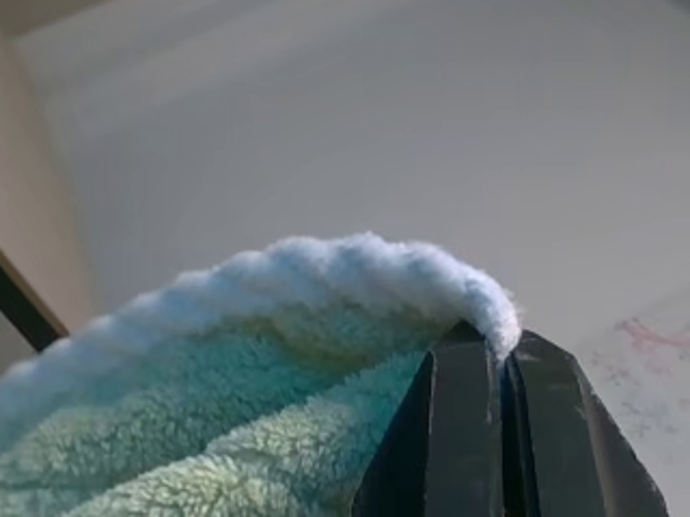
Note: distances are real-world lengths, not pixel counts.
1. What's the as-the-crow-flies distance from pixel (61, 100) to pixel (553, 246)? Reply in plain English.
A straight line from pixel (61, 100) to pixel (553, 246) would be 153 cm long.
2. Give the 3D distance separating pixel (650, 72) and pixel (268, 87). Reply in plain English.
The straight-line distance between pixel (650, 72) and pixel (268, 87) is 105 cm.
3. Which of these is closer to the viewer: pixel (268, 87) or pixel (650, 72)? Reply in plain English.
From the camera's viewpoint, the closer of pixel (268, 87) and pixel (650, 72) is pixel (650, 72).
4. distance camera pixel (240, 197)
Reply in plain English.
The z-distance from the camera to pixel (240, 197) is 219 cm.
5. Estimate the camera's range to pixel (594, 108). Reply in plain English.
The distance from the camera to pixel (594, 108) is 209 cm.
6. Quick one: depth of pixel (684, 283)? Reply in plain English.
As far as I can tell, pixel (684, 283) is 165 cm from the camera.
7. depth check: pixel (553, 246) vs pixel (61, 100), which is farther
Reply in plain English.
Looking at pixel (553, 246) and pixel (61, 100), the one further back is pixel (61, 100).
